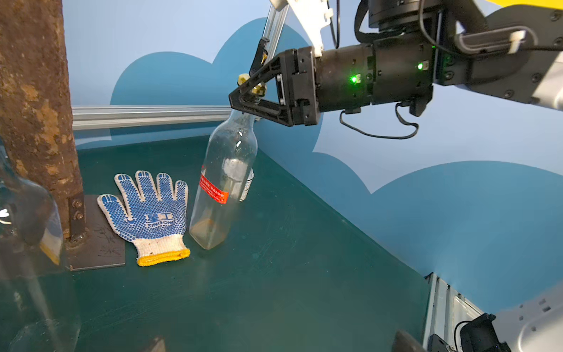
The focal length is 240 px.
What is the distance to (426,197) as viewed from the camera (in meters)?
0.582

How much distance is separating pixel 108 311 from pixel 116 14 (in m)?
0.443

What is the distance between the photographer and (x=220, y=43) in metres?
0.615

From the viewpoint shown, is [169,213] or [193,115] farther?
[193,115]

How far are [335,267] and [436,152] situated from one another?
341mm

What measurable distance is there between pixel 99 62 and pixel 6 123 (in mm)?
280

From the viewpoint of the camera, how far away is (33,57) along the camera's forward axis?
202mm

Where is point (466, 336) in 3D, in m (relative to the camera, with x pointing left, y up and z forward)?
(-0.282, -0.228, 0.340)

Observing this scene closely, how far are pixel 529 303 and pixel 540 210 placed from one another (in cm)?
27.3

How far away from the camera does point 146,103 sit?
0.543m

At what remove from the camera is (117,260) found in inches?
12.63

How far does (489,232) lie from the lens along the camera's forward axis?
527 mm

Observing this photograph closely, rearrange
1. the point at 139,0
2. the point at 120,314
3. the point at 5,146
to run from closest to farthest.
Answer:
1. the point at 5,146
2. the point at 120,314
3. the point at 139,0

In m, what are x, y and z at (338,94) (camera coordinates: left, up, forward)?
(-0.055, 0.073, 0.243)

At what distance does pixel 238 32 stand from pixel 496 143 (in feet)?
2.052

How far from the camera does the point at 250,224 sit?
48.4 centimetres

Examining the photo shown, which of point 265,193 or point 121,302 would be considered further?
point 265,193

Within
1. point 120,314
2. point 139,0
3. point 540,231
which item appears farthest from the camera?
point 540,231

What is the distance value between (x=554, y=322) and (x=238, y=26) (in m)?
0.753

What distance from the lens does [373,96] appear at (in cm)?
24.1

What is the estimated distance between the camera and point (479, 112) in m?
0.503

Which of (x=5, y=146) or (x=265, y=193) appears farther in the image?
(x=265, y=193)

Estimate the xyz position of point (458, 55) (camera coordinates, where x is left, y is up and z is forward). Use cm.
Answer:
(-14.8, 9.3, 21.2)
